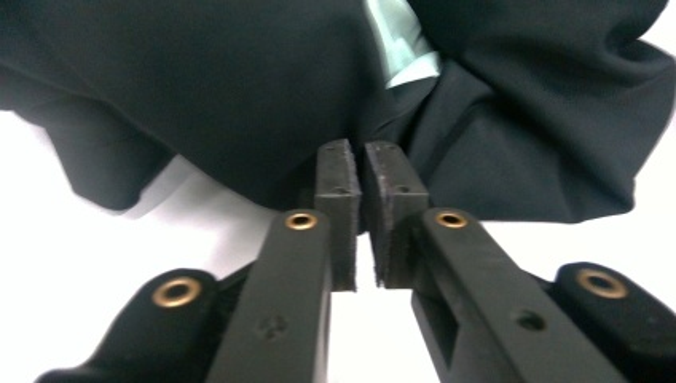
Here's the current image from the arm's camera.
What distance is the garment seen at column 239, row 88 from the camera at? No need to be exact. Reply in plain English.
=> I'd say 9 centimetres.
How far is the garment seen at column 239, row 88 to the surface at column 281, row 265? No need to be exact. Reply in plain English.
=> Somewhere around 5 centimetres.
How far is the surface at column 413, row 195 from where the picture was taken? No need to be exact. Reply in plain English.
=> Estimated at 8 centimetres.
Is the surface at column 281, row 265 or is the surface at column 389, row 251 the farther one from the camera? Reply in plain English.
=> The surface at column 389, row 251 lies farther out.
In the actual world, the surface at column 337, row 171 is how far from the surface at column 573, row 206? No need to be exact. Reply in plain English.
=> Just about 12 centimetres.
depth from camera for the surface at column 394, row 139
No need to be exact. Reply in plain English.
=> The surface at column 394, row 139 sits about 12 centimetres away.
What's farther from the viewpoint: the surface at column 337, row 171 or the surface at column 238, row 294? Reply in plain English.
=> The surface at column 337, row 171, it's more distant.
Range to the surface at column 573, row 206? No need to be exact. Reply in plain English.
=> Maybe 15 centimetres.
